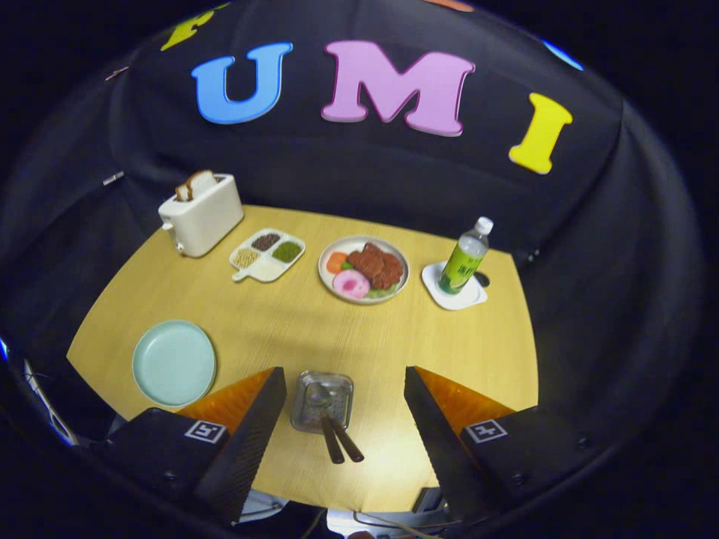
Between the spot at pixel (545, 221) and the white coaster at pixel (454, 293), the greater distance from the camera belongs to the spot at pixel (545, 221).
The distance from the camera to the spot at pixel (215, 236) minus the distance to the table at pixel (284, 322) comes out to 13.1 centimetres.
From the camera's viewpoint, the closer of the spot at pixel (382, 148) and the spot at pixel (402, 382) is the spot at pixel (402, 382).
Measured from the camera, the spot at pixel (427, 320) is 45.9 centimetres away.
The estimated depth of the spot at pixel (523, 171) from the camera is 50.1 centimetres.
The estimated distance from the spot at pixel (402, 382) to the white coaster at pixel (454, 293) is 23.8 centimetres.
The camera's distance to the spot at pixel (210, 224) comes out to 54.0 centimetres.
